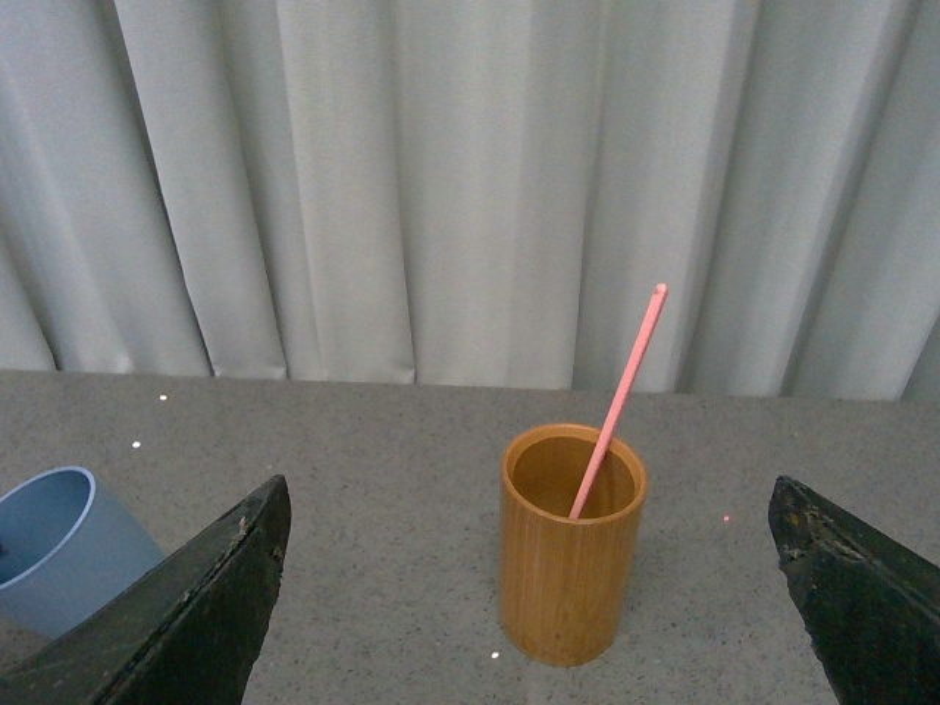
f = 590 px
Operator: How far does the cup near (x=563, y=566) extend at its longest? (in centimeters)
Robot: 14.8 cm
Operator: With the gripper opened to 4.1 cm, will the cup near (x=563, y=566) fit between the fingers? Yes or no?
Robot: no
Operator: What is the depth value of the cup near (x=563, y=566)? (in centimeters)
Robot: 31.3 cm
